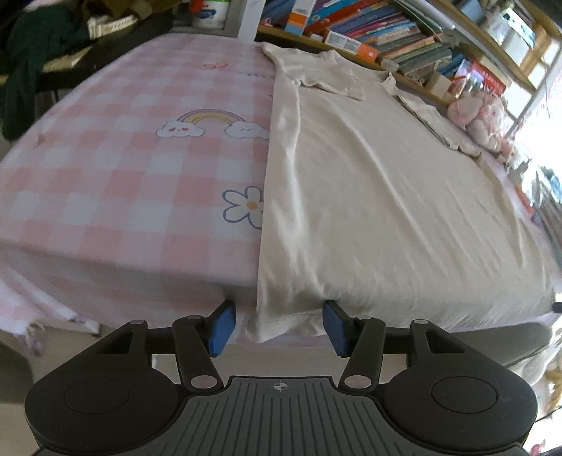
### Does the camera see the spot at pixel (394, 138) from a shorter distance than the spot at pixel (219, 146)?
no

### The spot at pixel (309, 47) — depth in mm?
about 533 mm

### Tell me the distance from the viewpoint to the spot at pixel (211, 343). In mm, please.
about 92 mm

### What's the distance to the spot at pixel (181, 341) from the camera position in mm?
about 77 mm

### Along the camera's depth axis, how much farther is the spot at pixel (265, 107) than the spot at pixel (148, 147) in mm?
about 87 mm

